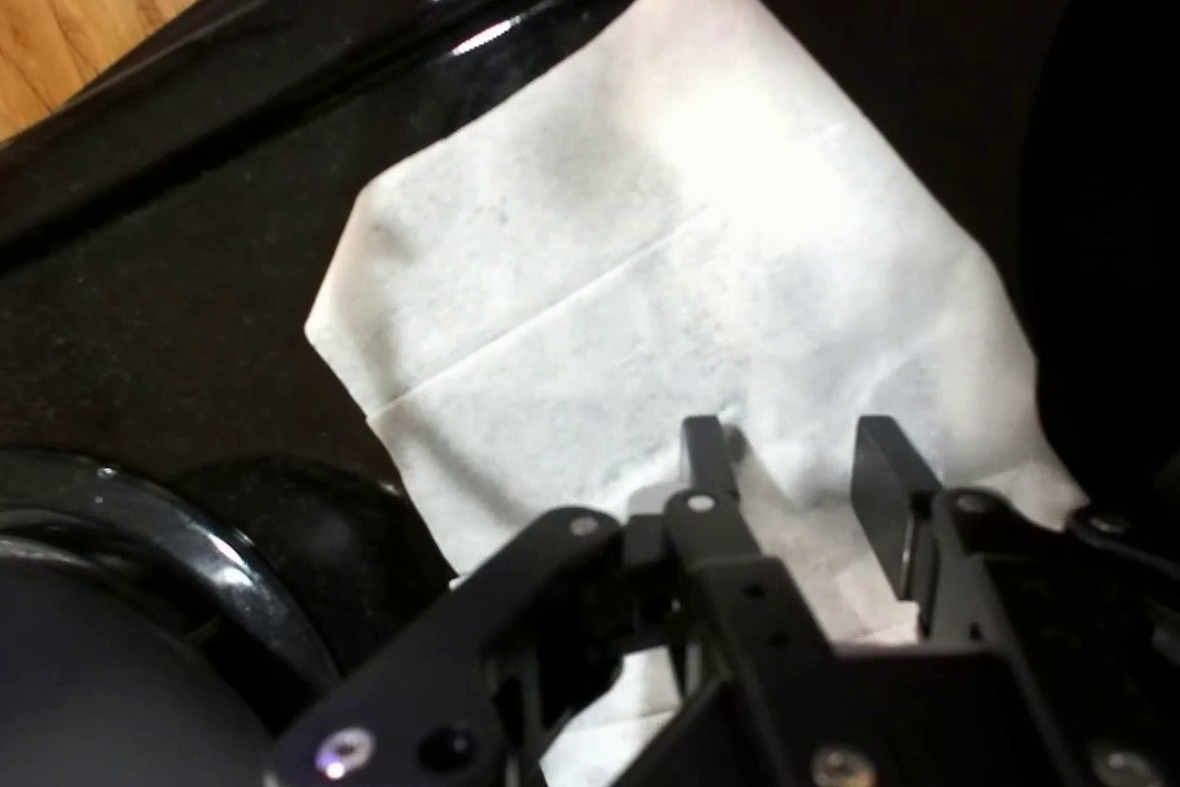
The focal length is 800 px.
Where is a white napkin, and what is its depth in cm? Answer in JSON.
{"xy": [668, 249], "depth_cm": 17.8}
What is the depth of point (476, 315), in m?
0.186
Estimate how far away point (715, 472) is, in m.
0.141
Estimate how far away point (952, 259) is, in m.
0.164
